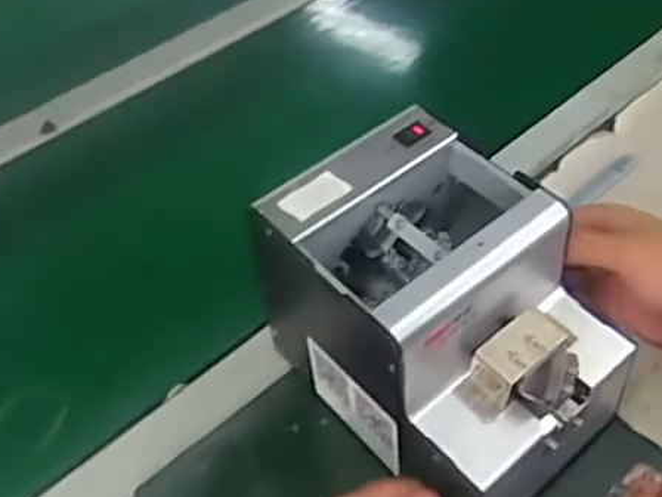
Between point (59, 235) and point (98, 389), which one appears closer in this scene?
point (59, 235)

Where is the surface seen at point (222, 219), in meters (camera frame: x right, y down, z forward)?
(-0.107, -0.029, 0.829)

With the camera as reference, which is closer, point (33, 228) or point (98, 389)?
point (33, 228)

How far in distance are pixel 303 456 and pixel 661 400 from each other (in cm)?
22.3

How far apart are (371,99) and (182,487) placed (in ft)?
4.342

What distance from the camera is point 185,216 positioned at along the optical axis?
820mm

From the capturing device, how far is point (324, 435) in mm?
518

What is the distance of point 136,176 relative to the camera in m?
0.776

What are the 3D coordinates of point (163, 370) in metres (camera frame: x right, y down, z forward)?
(-0.177, 0.128, 0.910)

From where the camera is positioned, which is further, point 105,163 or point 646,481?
point 105,163

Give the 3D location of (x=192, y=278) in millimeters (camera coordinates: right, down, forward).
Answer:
(-141, 30, 866)

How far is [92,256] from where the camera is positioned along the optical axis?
82.1 centimetres

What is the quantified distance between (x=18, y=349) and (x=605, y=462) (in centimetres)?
59.0

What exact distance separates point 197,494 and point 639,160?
408 millimetres

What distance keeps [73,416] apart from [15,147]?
30.1cm

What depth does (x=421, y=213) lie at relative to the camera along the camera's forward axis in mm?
494

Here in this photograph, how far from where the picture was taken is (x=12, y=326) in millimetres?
835

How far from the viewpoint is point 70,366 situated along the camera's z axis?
876 mm

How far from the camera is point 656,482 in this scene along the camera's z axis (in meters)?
0.432

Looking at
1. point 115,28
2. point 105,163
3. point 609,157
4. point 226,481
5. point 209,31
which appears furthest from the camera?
point 115,28

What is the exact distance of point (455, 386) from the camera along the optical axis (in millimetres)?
433

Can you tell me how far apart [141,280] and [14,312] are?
0.120 metres

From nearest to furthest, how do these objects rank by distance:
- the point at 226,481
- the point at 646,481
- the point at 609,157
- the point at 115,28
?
the point at 646,481, the point at 226,481, the point at 609,157, the point at 115,28
